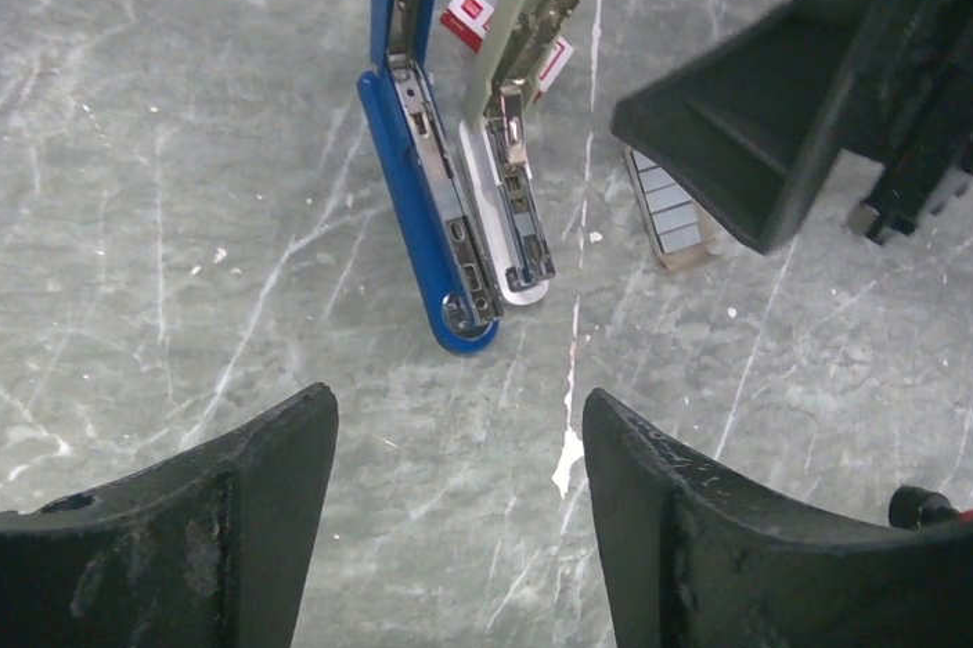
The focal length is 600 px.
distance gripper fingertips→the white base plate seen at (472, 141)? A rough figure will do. The gap from the gripper tips to the white base plate seen at (472, 141) is around 8 in.
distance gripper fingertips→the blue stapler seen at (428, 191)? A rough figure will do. The gap from the gripper tips to the blue stapler seen at (428, 191) is around 6 in.
